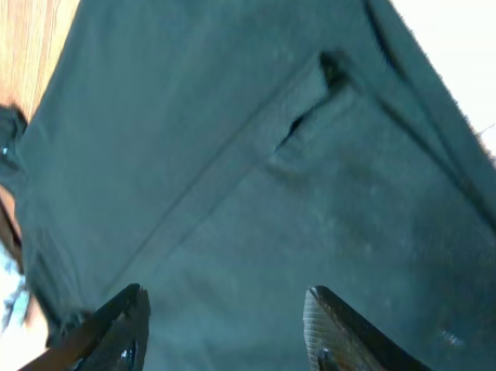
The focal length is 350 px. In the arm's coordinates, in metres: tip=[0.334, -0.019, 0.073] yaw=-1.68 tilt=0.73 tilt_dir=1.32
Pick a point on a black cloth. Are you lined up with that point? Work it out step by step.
Black cloth: pixel (244, 164)
Spot straight below the gripper: (353, 208)
Offset right in the image ≈ -0.062 m
Offset up in the image ≈ 0.006 m
Image right, in the arm's axes = (cos(yaw), sin(yaw)) = (cos(-1.68), sin(-1.68)) = (-0.109, -0.994)
Image up, in the arm's axes = (-sin(yaw), cos(yaw)) = (0.994, -0.109)
Move = offset right × image right + offset up × image up = -0.062 × (-0.109, -0.994) + 0.006 × (0.994, -0.109) = (0.013, 0.061) m
Goal = tip + move = (0.334, -0.019) + (0.013, 0.061) = (0.347, 0.042) m
Distance to move = √(0.013² + 0.061²) = 0.062 m
Lined up (within 0.02 m)? 0.062 ≥ 0.02, so no
